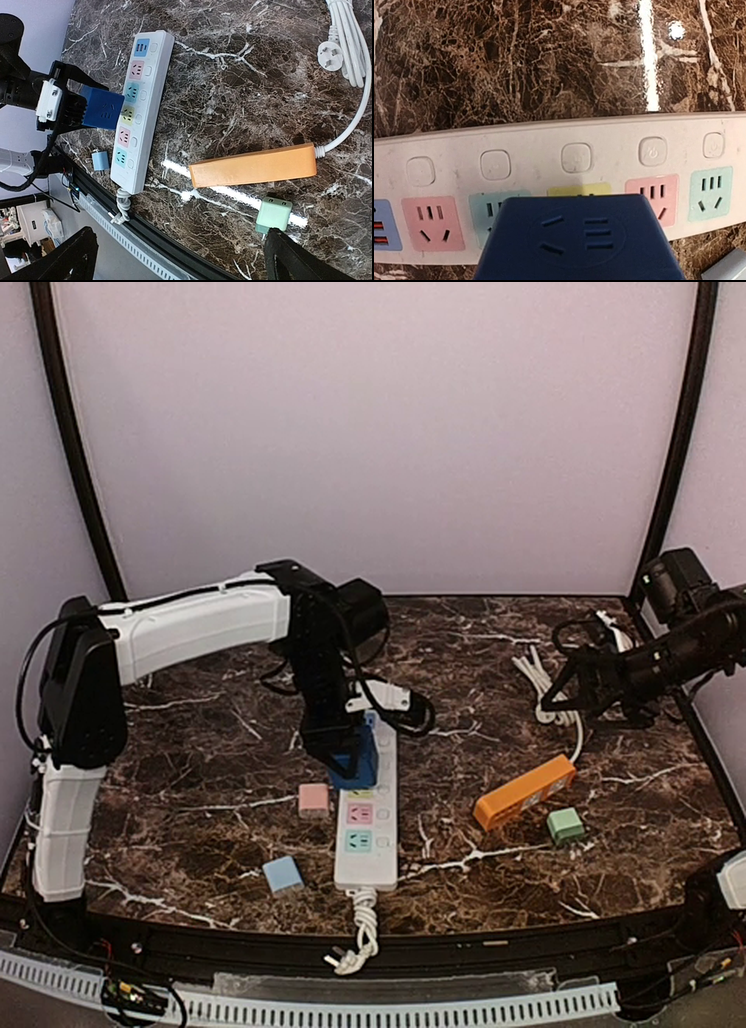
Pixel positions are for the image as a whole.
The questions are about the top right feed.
The photo places the spot at pixel column 492, row 41 at a depth of 15.4 cm.
The blue plug seen at column 578, row 276 is at a depth of 6.2 cm.
Looking at the spot at pixel column 575, row 175 and the spot at pixel column 569, row 86, the camera sits closer to the spot at pixel column 575, row 175.
Measured from the camera, the spot at pixel column 645, row 24 is 15.9 cm away.
The real-world distance between the spot at pixel column 569, row 86 and the blue plug seen at column 578, row 276 is approximately 11.9 cm.
The distance from the camera to the spot at pixel column 701, row 193 is 14.6 cm.
The camera is separated from the spot at pixel column 519, row 101 by 16.0 cm.
The estimated distance from the spot at pixel column 492, row 41 to the spot at pixel column 575, row 175 is 9.4 cm.
